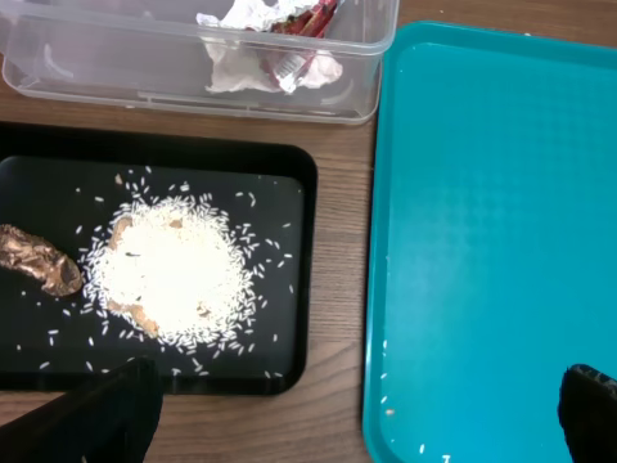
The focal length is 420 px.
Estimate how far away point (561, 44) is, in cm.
42.3
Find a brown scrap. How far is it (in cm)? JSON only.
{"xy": [34, 260], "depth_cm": 29.3}
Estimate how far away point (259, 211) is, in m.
0.348
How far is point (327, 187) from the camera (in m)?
0.366
